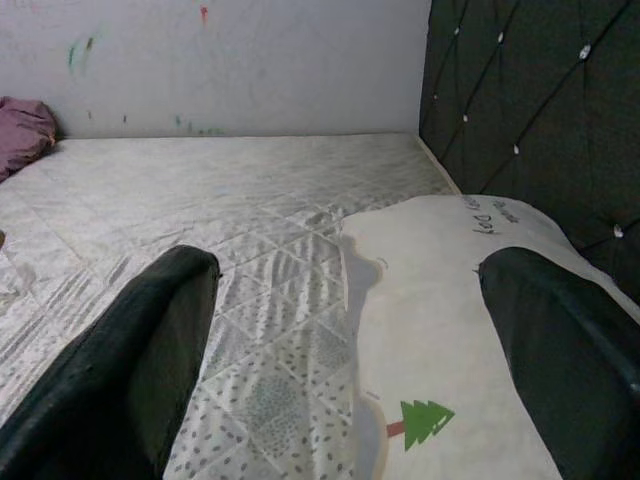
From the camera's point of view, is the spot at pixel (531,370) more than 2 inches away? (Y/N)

Y

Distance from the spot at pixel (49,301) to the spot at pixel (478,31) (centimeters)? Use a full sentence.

The distance of the spot at pixel (478,31) from the spot at pixel (49,301) is about 96.5 centimeters.

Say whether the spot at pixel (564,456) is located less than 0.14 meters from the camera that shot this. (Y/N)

Y

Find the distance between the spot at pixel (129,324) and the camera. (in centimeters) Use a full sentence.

Seen from the camera, the spot at pixel (129,324) lies at a depth of 6.6 centimeters.

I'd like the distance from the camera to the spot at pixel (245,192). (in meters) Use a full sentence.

The spot at pixel (245,192) has a depth from the camera of 1.016 meters.

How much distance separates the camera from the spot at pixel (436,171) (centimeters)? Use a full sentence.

The depth of the spot at pixel (436,171) is 109.0 centimeters.

